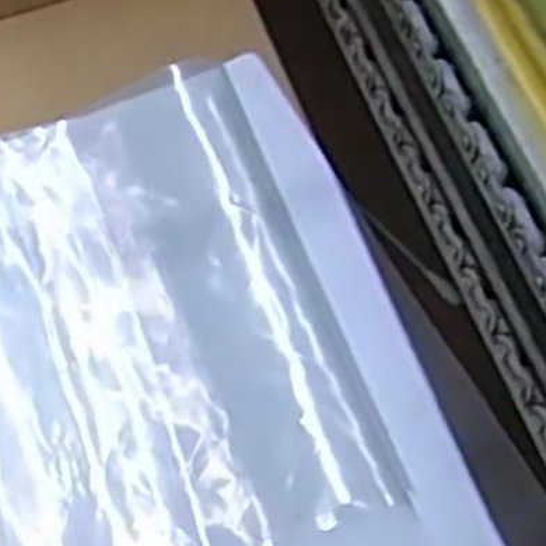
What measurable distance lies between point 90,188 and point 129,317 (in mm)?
47

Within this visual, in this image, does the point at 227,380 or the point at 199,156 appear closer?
the point at 227,380

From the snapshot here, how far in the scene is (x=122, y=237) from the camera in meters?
0.316

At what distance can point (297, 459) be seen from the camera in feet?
0.923

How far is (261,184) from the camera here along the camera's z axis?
0.329 m

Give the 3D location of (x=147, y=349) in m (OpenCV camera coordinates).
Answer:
(-0.037, 0.023, 0.301)

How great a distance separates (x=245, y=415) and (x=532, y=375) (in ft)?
0.287

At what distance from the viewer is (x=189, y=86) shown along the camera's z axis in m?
0.347

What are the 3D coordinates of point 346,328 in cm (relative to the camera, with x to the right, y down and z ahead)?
(2.2, 1.7, 30.5)

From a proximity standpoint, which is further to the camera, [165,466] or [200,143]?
[200,143]

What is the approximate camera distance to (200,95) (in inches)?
13.63

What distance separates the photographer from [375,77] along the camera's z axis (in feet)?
0.909

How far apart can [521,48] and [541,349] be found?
0.066 m

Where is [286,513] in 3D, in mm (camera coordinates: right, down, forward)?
(4, 67, 281)

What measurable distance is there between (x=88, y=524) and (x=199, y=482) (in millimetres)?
33

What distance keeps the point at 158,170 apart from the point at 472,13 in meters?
0.123

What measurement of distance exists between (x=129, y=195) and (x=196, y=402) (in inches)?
2.84

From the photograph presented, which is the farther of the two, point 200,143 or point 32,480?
point 200,143

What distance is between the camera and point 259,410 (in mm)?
286

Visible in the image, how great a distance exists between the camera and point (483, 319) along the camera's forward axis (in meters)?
0.248

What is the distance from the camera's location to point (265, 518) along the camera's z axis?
0.281 m
